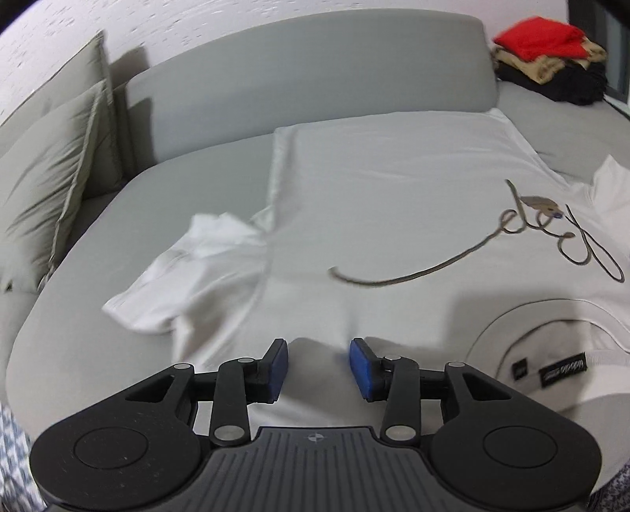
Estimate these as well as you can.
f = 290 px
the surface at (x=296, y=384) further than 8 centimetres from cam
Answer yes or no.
yes
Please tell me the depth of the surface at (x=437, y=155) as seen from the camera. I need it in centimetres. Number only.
34.3
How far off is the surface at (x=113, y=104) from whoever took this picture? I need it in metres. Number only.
0.528
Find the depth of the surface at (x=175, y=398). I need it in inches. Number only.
2.8
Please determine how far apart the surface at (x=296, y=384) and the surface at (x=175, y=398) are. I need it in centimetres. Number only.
8.9
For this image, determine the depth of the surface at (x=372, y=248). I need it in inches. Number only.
8.9
